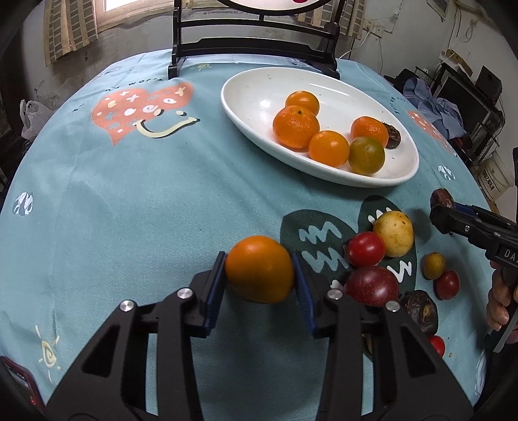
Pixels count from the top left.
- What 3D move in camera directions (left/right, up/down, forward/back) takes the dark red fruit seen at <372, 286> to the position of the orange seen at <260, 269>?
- 66 mm left, 15 mm up, 2 mm forward.
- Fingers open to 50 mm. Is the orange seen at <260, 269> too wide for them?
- No.
